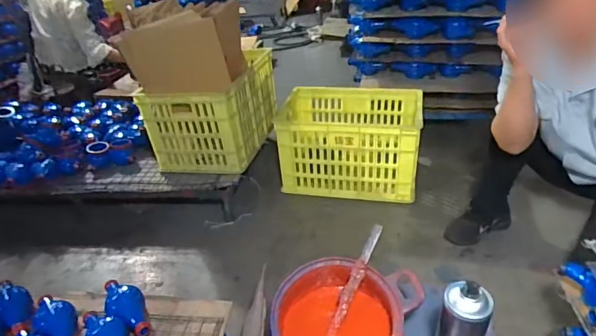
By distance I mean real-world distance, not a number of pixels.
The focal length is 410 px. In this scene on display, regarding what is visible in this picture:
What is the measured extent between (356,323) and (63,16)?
2.450m

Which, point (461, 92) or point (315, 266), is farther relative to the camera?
point (461, 92)

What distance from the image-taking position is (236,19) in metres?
1.374

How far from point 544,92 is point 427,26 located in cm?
82.0

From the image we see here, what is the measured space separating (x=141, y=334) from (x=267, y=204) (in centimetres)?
71.5

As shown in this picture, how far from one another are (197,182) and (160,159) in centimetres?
18.6

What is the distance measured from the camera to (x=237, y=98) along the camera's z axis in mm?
1424

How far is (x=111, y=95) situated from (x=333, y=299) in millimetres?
2060

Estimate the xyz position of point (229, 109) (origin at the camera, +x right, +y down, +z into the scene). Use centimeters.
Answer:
(-22.9, -19.5, 139.4)

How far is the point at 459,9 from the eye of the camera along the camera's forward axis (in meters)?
1.688

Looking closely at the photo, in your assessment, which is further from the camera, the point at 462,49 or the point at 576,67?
the point at 462,49

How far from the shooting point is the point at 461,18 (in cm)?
170.1

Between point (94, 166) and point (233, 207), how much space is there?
0.609 m

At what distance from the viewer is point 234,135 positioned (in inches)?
56.55

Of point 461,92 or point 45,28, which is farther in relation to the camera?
point 45,28

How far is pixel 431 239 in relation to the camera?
4.402 feet

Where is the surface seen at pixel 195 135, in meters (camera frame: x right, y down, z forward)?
(-0.359, -0.113, 1.447)

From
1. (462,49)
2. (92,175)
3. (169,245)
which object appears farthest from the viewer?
(462,49)

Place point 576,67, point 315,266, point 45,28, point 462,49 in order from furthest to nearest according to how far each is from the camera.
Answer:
1. point 45,28
2. point 462,49
3. point 576,67
4. point 315,266

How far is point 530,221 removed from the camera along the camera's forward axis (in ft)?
4.470

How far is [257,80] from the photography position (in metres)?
1.621

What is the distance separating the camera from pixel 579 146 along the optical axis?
100.6cm

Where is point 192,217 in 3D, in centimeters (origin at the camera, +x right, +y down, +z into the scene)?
(-38.0, 17.8, 149.0)
